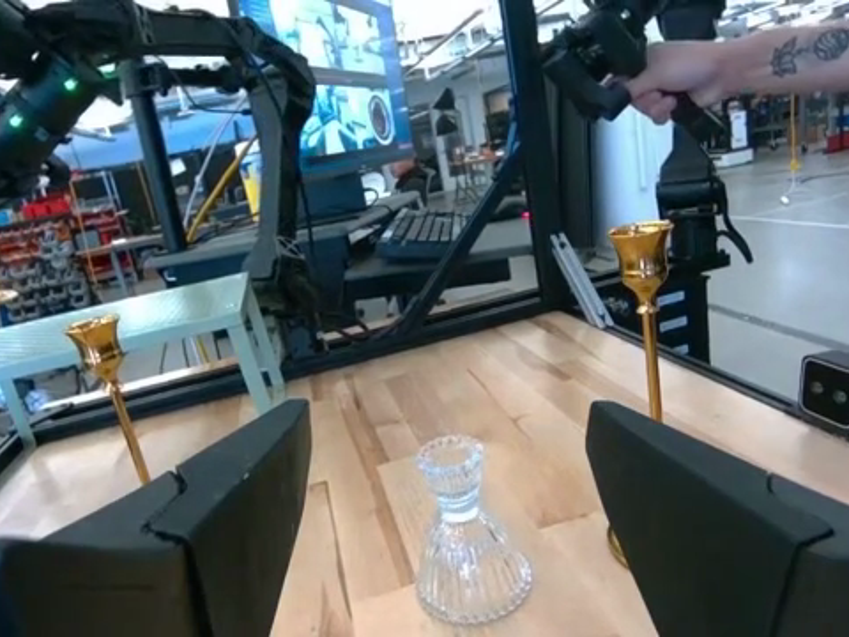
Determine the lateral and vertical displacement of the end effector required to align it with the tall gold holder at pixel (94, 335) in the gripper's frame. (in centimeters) 18.9 centimeters left and 6.5 centimeters down.
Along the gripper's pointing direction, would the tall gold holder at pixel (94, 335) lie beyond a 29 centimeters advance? No.
